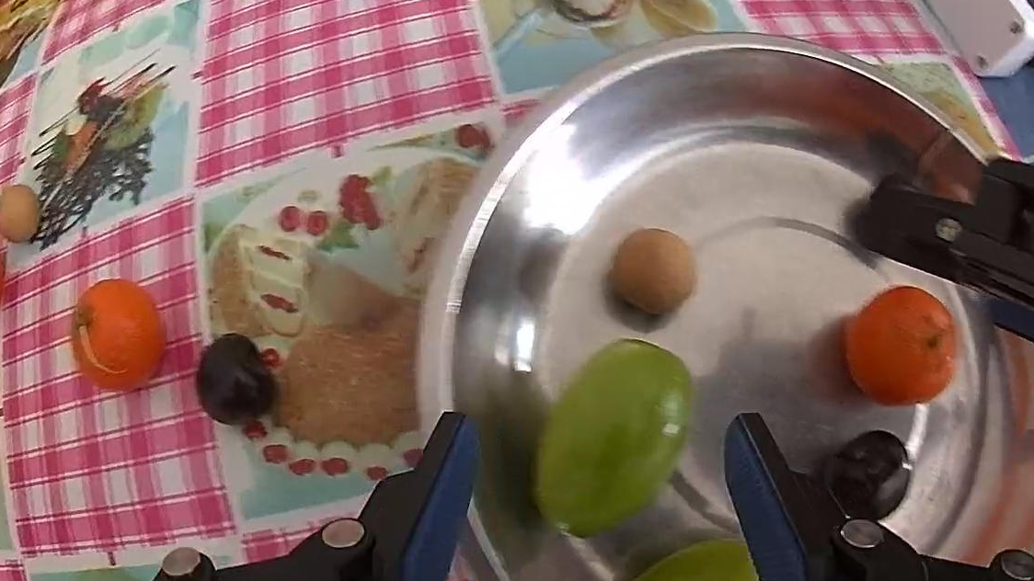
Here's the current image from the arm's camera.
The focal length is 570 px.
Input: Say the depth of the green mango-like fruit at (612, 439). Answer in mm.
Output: 137 mm
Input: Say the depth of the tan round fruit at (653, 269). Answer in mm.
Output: 166 mm
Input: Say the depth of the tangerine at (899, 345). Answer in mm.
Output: 155 mm
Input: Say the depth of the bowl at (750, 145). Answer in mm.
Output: 205 mm
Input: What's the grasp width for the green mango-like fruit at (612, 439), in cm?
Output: 3.5 cm
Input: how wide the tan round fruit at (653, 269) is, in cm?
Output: 2.6 cm
